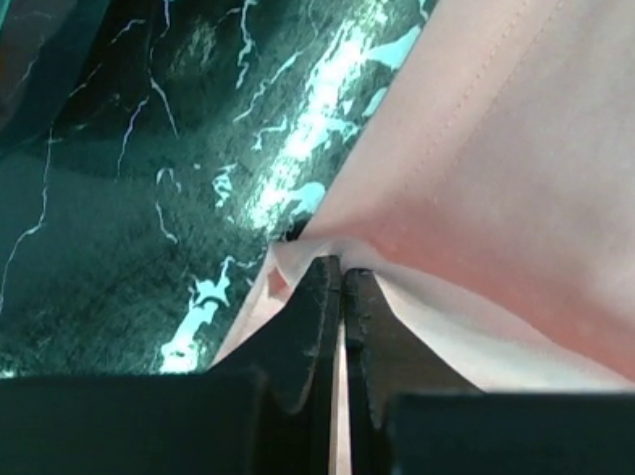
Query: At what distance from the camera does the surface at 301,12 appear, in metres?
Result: approximately 0.154 m
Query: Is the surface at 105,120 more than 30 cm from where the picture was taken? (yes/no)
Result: no
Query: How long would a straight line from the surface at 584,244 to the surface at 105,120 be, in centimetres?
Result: approximately 13.5 cm
